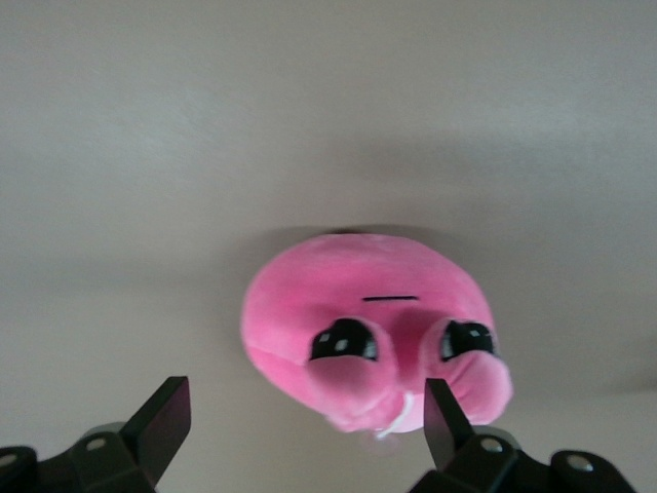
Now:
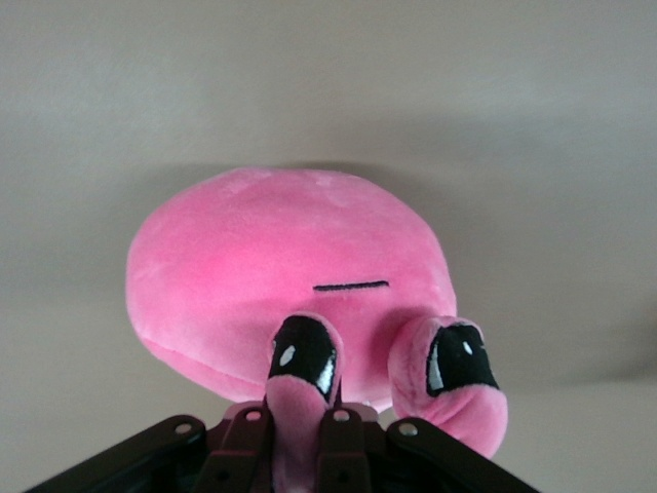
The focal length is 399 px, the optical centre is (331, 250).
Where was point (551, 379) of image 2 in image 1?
[596, 387]
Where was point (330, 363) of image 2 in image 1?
moved
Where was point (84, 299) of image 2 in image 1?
[169, 308]
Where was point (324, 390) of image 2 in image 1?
moved
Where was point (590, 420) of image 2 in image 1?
[635, 429]
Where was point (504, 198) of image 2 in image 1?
[550, 216]
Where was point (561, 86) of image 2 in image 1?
[601, 116]
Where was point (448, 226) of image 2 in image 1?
[498, 242]
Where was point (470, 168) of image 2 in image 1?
[519, 190]
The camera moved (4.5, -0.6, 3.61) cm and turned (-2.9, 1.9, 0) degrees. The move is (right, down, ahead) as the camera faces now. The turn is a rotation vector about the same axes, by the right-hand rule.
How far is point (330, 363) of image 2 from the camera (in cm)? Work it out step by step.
Match in image 1: it moved, so can't triangulate
Estimated depth ≈ 14.3 cm
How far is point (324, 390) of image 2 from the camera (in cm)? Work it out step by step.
Match in image 1: it moved, so can't triangulate
Estimated depth ≈ 13.1 cm
